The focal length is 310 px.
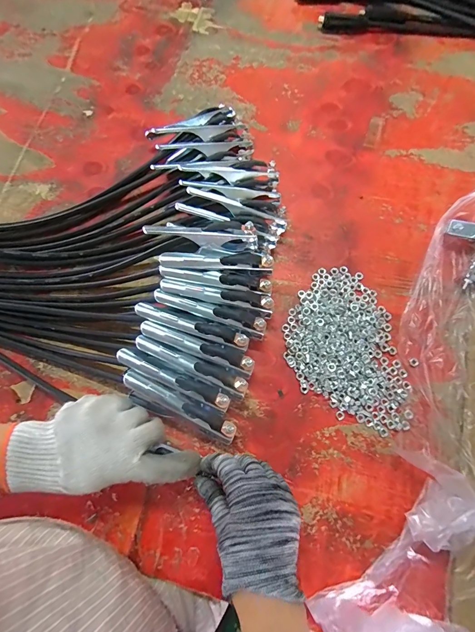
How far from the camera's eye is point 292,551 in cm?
25.6

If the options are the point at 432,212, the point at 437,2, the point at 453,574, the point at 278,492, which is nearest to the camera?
the point at 278,492

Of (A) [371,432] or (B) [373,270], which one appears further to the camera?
(B) [373,270]

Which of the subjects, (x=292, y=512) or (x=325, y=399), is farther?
(x=325, y=399)

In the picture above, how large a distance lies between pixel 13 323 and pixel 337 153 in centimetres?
52.9

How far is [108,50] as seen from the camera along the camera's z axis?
543mm

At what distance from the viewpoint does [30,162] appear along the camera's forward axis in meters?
0.485

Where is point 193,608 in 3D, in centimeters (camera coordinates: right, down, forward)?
(-5.4, 35.9, 37.5)

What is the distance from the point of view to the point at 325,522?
0.347 m

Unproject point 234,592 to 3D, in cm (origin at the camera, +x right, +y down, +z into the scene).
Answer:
(-0.3, 21.2, 23.4)

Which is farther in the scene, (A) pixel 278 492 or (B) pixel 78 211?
(B) pixel 78 211

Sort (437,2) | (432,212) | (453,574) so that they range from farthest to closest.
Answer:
(437,2)
(432,212)
(453,574)

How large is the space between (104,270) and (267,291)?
0.746 feet

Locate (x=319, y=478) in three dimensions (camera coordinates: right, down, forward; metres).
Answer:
(0.096, 0.190, 0.358)

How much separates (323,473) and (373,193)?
0.389 metres

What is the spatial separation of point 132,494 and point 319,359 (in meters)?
0.273

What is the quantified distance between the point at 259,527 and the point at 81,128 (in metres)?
0.607

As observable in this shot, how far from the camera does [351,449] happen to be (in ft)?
1.197

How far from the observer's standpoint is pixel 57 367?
400mm

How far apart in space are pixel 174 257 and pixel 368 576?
406mm

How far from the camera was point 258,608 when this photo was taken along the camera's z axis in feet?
0.769

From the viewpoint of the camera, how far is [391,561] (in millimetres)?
329

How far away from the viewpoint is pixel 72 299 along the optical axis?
0.417 m
